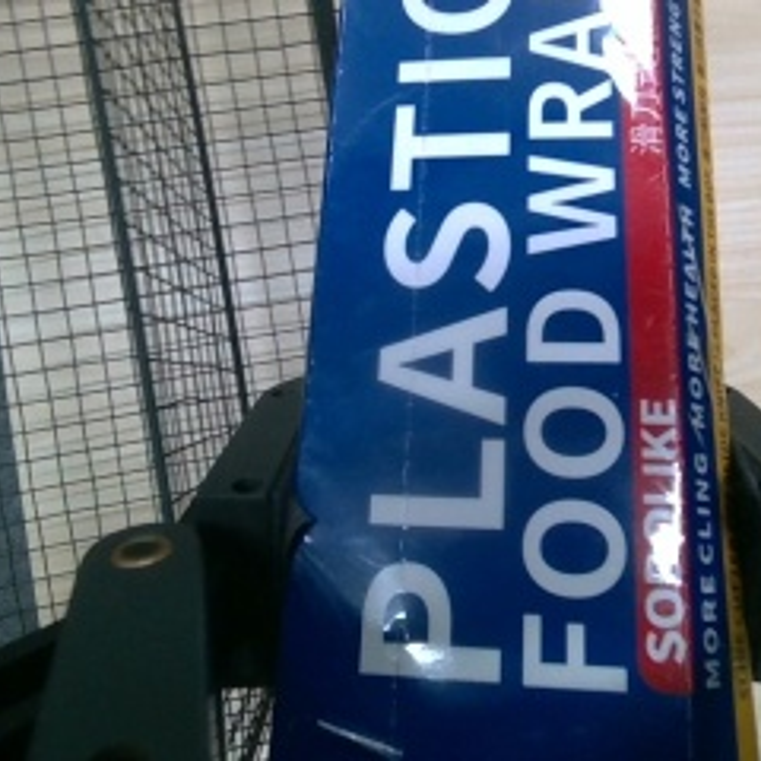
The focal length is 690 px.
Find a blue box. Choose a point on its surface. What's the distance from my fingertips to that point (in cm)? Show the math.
Where the fingertips would meet: at (487, 426), depth ≈ 11.4 cm
Blue box: at (518, 394), depth ≈ 7.9 cm
Forward = object depth − fingertip depth = 7.9 − 11.4 = -3.5 cm
Right of the fingertips ≈ 0.1 cm
Down from the fingertips ≈ -0.6 cm
Distance = √(forward² + right² + down²) = √((-3.5)² + 0.1² + (-0.6)²) = 3.6 cm
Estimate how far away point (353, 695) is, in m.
0.07
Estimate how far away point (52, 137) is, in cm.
33.7
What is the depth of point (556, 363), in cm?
7.9
